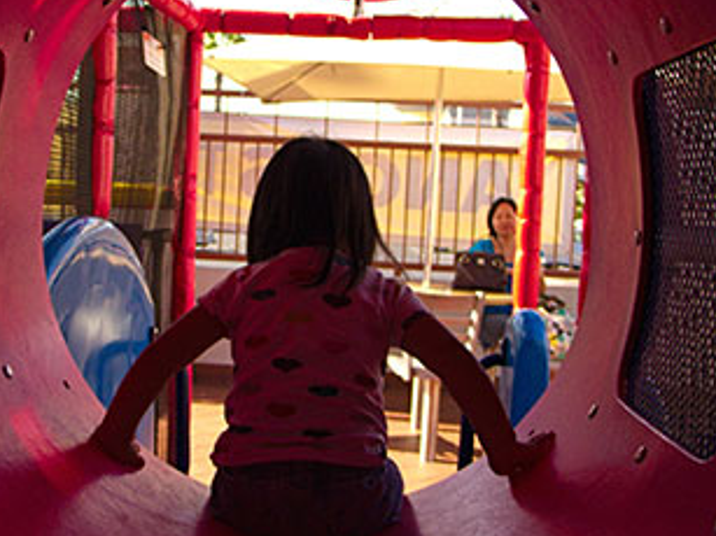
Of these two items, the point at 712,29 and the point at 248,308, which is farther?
the point at 248,308

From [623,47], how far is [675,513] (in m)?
0.69

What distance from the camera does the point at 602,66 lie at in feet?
5.69

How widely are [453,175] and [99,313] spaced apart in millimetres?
6669

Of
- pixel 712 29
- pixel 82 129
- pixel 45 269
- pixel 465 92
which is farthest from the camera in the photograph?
pixel 465 92

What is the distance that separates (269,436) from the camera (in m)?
1.71

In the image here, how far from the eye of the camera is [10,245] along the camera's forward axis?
1818 mm

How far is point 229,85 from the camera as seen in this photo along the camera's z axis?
9.55 metres

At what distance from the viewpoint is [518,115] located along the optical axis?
10.3 m

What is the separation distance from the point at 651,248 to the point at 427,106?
826 cm

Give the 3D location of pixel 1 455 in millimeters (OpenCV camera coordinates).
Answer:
(-507, 268, 1490)

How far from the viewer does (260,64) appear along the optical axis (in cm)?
601

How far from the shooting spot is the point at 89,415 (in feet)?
6.49

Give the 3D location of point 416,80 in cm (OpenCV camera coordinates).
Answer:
(33, -108, 623)

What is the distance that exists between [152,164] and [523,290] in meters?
1.67

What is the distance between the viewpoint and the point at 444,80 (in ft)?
20.2

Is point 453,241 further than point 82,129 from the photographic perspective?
Yes

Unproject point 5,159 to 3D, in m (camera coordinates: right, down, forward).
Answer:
(-0.59, -0.18, 1.74)

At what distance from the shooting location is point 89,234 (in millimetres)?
2473

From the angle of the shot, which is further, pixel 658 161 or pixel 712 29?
pixel 658 161

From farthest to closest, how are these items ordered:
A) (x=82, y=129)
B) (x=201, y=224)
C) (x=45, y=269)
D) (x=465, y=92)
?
1. (x=201, y=224)
2. (x=465, y=92)
3. (x=82, y=129)
4. (x=45, y=269)

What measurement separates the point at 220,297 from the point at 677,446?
764 millimetres

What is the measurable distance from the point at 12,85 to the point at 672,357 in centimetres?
107
